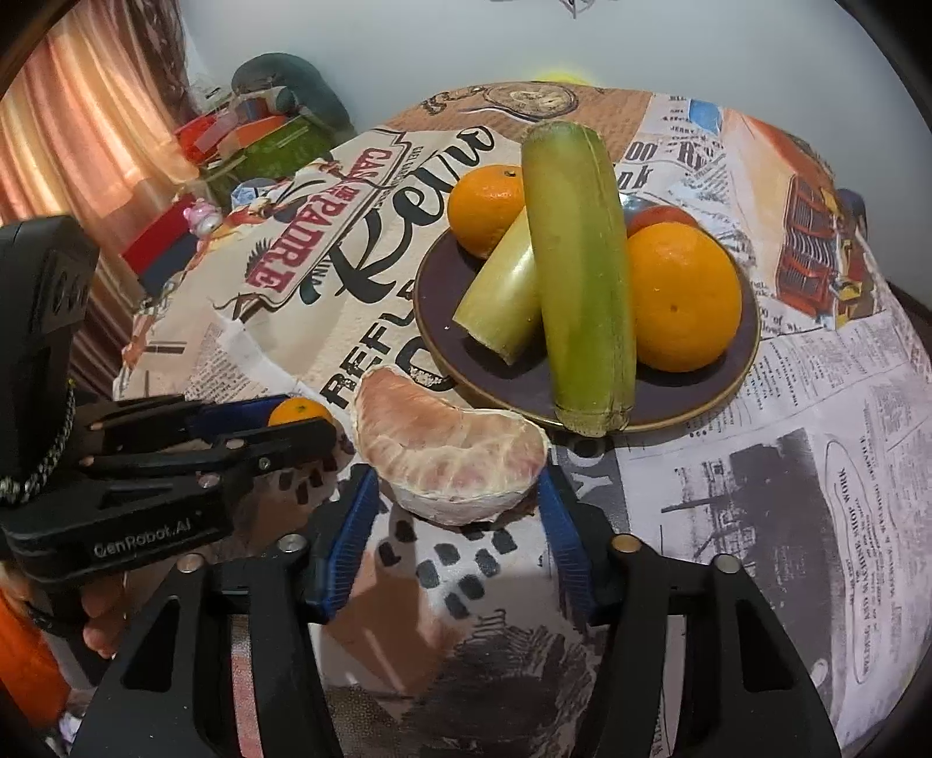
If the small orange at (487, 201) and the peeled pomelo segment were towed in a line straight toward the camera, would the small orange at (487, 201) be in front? No.
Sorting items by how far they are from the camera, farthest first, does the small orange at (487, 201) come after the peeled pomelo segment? No.
